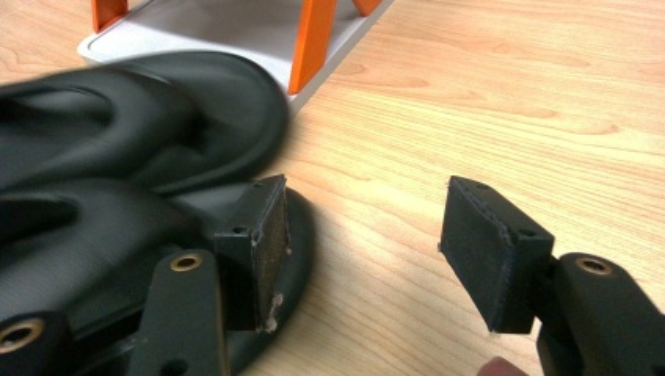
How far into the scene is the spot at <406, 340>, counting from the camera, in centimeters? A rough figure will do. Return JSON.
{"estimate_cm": 15}
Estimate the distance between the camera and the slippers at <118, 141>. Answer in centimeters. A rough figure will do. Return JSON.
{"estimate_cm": 19}
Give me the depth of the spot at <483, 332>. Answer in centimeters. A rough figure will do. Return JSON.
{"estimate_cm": 15}
